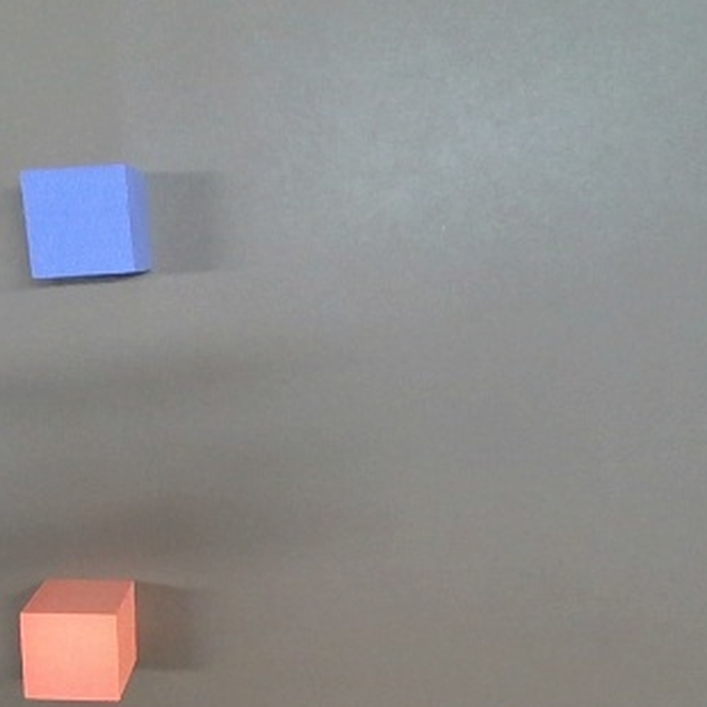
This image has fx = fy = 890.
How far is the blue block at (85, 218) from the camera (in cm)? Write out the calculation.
Actual size ≈ 6.0 cm
Edge pixels: (82, 166), (89, 275)
Size in pixels = sqrt((89 - 82)^2 + (275 - 166)^2) = 109 px
Depth = focal length * actual size / size in pixels = 890 * 6.0 / 109 = 49.0 cm
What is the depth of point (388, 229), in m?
0.55
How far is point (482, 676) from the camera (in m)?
0.62
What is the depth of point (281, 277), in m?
0.56
